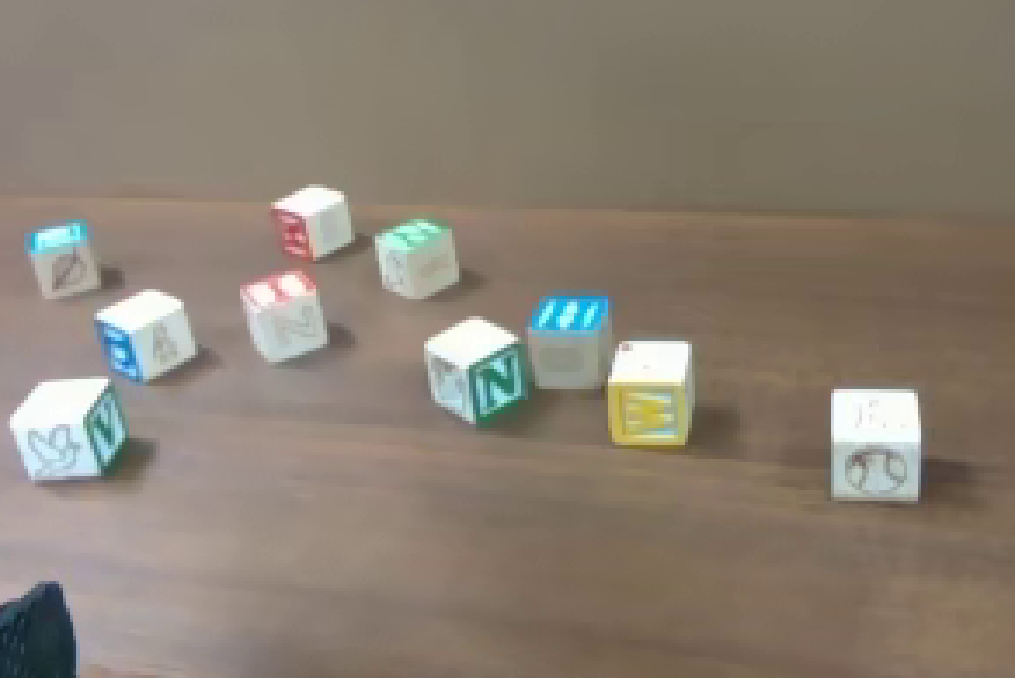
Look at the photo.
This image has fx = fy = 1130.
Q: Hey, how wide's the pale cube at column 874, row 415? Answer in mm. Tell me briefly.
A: The physical width of the pale cube at column 874, row 415 comes out to 30 millimetres.
